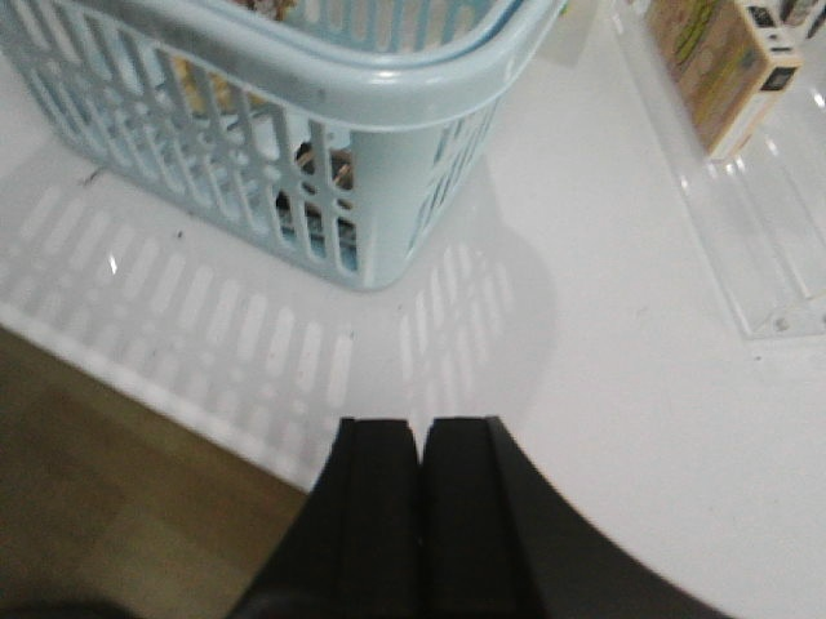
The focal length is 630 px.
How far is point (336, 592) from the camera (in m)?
0.072
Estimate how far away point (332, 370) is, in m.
0.356
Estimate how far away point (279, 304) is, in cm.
37.4
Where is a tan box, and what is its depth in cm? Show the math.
Pixel: (729, 57)
Endpoints: (677, 85), (788, 34)
Size in the image = sqrt((788 - 677)**2 + (85 - 34)**2) = 122 px
True size ~ 8.7 cm
Depth = focal length * true size / size in the image = 630 * 8.7 / 122 = 44.9 cm
